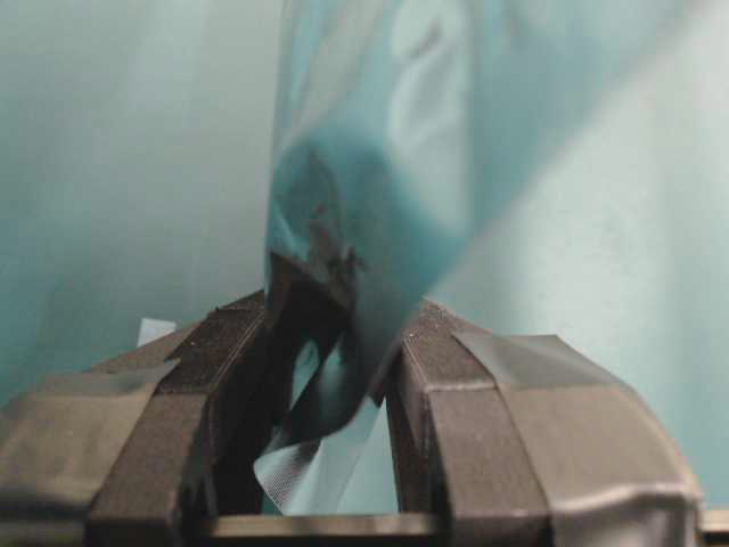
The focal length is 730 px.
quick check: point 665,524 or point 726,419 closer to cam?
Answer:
Point 665,524.
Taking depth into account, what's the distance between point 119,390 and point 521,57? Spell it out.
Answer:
Eighteen centimetres.
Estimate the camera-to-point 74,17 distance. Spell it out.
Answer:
Twenty centimetres.
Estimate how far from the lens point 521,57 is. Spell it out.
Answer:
Twenty-two centimetres.
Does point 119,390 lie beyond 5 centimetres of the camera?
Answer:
Yes.
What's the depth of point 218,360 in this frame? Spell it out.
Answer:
Nine centimetres.
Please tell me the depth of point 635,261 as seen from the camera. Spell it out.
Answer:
Eighteen centimetres.
